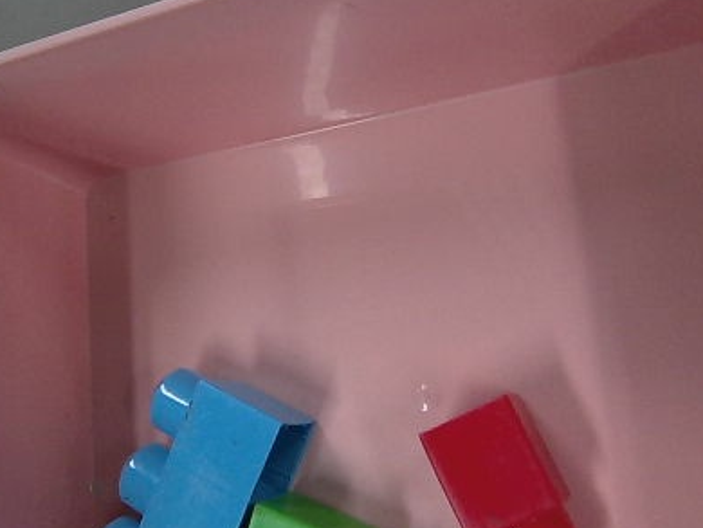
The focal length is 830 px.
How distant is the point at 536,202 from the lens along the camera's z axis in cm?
29.9

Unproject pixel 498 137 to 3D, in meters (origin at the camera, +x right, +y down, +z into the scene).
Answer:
(0.052, -0.045, 0.307)

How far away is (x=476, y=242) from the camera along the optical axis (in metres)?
0.30

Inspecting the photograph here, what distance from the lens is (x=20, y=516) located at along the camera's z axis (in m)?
0.30

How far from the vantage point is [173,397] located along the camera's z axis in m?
0.30

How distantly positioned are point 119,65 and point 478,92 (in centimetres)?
12.9

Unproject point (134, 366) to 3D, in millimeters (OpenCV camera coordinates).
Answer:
(-92, 44, 345)

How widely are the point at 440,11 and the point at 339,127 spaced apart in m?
0.09

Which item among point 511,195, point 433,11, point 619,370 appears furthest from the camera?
point 511,195

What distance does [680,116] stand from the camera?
287mm

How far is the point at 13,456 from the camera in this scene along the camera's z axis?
0.986 ft

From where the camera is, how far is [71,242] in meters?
0.35

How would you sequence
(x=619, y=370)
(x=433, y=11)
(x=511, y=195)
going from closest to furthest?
(x=433, y=11), (x=619, y=370), (x=511, y=195)

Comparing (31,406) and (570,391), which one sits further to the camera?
(31,406)

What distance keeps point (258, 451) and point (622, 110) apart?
17.0cm

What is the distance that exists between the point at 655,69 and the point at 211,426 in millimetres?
195

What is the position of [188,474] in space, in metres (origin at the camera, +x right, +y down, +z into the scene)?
(-0.058, 0.075, 0.291)

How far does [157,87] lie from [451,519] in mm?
181

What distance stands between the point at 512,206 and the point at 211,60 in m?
0.12

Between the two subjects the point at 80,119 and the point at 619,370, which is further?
the point at 80,119

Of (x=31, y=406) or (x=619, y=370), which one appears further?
(x=31, y=406)

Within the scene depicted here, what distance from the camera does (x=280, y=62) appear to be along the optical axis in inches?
10.71

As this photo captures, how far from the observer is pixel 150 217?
0.35 metres
